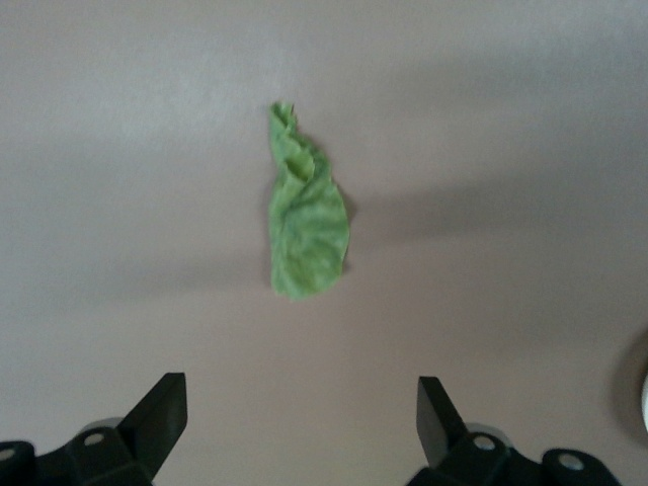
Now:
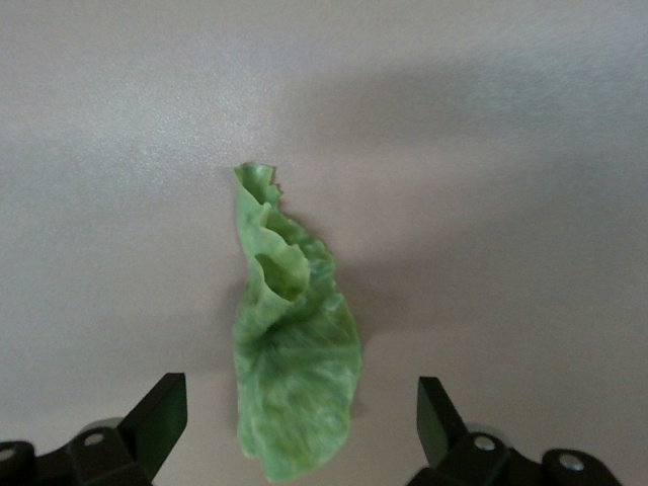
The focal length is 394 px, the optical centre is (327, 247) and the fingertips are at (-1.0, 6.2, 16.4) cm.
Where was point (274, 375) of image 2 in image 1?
[294, 238]
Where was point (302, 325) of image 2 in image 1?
[311, 205]
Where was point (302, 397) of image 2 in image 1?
[311, 253]
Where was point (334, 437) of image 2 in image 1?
[331, 276]
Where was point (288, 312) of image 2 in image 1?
[302, 193]
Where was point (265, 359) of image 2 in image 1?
[288, 227]
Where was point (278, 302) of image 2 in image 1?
[296, 184]
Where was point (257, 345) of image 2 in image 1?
[283, 217]
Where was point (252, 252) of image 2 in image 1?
[280, 157]
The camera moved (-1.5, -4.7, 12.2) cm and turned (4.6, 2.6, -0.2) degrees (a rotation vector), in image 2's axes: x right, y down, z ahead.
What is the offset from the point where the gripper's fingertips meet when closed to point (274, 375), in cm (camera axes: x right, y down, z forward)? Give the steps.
In image 1: (294, 238)
Lens distortion: small
Without the rotation = (294, 238) rotated by (-4.6, -2.6, 0.2) degrees = (276, 270)
Shift in y = 270 - 375 = -105 px
Pixels from centre = 270 - 247 = 23 px
Depth = (focal length * move down - pixels from centre * move ahead) / shift = (394 * (-4.7) - 23 * 12.2) / (-105) = (-1851.8 - 280.6) / (-105) = -2132.4 / (-105) = 20.3 cm
Right of the camera = (x - centre x) * depth / focal length = (274 - 327) * 20.3 / 394 = -2.7 cm
Down from the camera = (y - centre y) * depth / focal length = (375 - 247) * 20.3 / 394 = 6.6 cm
From the fingertips = (right, down, depth) - fingertips = (-2.7, 6.6, 20.3) - (-1.0, 6.2, 16.4) = (-1.7, 0.4, 3.9) cm
Between the fingers? no
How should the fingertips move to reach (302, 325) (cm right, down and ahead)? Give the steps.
In image 1: (311, 205)
Lens distortion: small
Without the rotation = (311, 205) rotated by (-4.6, -2.6, 0.2) degrees = (293, 237)
Shift in y = 237 - 325 = -88 px
Pixels from centre = 237 - 247 = -10 px
Depth = (focal length * move down - pixels from centre * move ahead) / shift = (394 * (-4.7) - (-10) * 12.2) / (-88) = (-1851.8 - (-122)) / (-88) = -1729.8 / (-88) = 19.7 cm
Right of the camera = (x - centre x) * depth / focal length = (302 - 327) * 19.7 / 394 = -1.2 cm
Down from the camera = (y - centre y) * depth / focal length = (325 - 247) * 19.7 / 394 = 3.9 cm
From the fingertips = (right, down, depth) - fingertips = (-1.2, 3.9, 19.7) - (-1.0, 6.2, 16.4) = (-0.2, -2.3, 3.3) cm
Between the fingers? no
